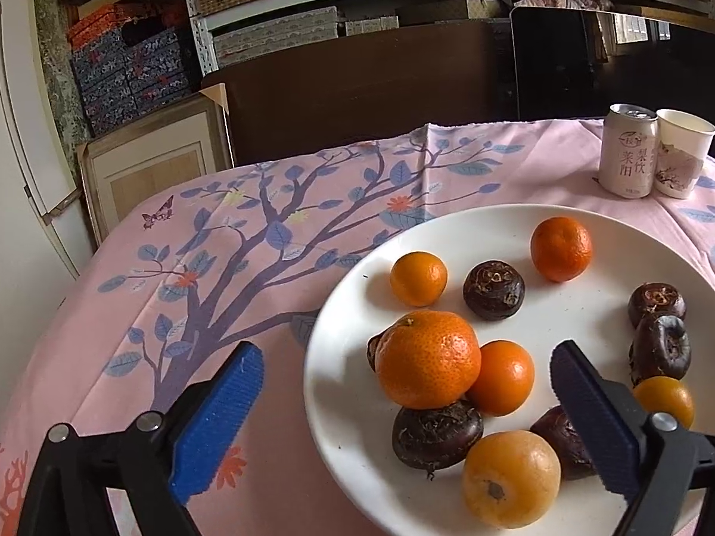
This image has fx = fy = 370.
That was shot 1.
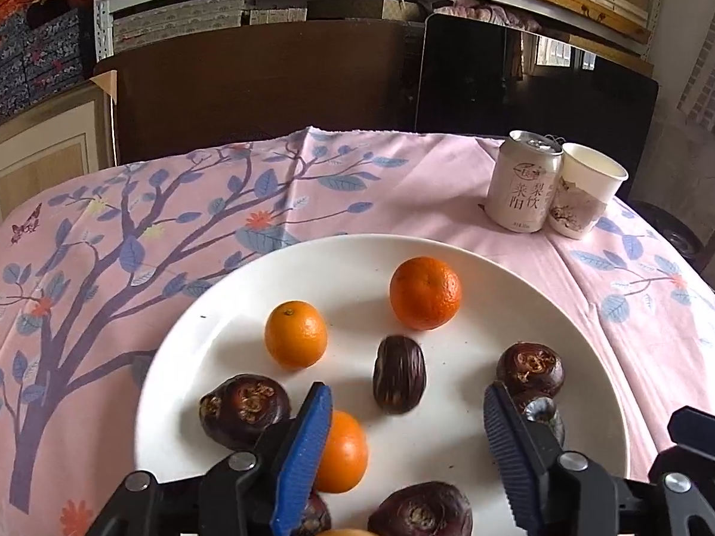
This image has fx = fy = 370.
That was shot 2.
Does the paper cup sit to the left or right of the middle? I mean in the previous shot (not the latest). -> Right
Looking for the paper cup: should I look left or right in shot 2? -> Right
